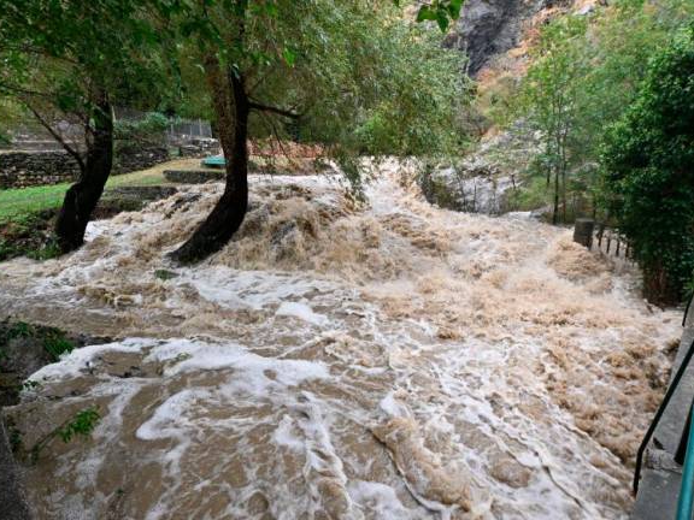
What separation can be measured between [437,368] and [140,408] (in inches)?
132

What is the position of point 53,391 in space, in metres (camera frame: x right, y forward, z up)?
(-3.00, 4.40, -1.35)

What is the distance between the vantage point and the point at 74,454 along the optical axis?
362 centimetres

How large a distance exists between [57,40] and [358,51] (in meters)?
4.65

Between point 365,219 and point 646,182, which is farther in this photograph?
point 365,219

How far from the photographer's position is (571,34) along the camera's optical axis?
1065 cm

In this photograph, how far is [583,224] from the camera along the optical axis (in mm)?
9403

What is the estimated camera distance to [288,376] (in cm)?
505

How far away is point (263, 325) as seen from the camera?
21.3 feet

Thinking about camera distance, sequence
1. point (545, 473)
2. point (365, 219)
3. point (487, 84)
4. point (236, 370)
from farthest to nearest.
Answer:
point (487, 84), point (365, 219), point (236, 370), point (545, 473)

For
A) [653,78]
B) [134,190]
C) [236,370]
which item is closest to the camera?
[236,370]

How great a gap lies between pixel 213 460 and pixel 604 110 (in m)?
11.1

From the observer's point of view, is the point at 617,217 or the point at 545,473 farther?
the point at 617,217

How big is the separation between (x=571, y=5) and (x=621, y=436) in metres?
29.8

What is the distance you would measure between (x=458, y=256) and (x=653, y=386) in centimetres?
539

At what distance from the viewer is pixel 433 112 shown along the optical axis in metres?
7.77

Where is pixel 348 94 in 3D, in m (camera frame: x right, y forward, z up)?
(0.02, 7.36, 2.78)

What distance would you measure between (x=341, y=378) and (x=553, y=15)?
28.3 metres

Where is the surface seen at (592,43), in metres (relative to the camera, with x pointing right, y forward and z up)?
(6.17, 11.24, 5.45)

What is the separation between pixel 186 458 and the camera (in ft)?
12.1

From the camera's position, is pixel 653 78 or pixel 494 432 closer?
pixel 494 432

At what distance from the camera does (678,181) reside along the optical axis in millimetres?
6466

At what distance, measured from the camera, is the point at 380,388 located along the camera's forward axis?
4903 millimetres
